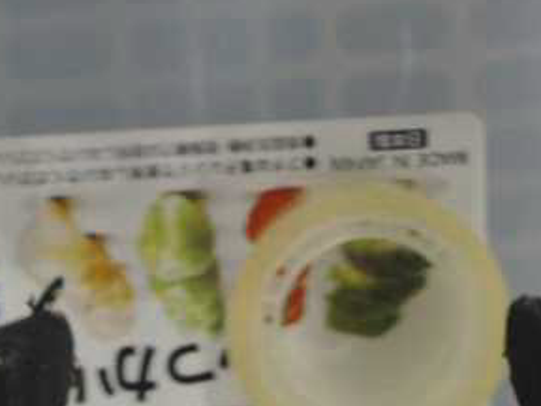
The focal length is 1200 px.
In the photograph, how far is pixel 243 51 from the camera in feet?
0.608

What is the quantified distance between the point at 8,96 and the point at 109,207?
0.023 metres

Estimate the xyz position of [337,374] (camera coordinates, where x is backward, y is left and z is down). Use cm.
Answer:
(-18.7, -1.1, 2.7)

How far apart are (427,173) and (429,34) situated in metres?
0.021

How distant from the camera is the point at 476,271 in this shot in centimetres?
18.1

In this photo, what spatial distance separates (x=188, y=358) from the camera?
0.624 ft

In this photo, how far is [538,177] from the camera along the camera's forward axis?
0.186 m

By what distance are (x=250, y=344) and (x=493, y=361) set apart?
37 mm

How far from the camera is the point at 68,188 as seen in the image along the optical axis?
0.188m

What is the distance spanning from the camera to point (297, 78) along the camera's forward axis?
0.609 ft

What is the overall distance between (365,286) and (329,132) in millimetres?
25

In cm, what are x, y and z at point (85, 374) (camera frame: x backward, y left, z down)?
(-19.1, 3.0, 2.7)

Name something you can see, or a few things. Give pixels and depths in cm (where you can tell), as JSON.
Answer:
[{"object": "clear rectangular box", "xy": [301, 27]}, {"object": "cellophane tape", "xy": [367, 322], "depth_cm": 18.8}]

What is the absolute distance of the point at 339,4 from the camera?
0.605 ft

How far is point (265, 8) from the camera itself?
185 mm
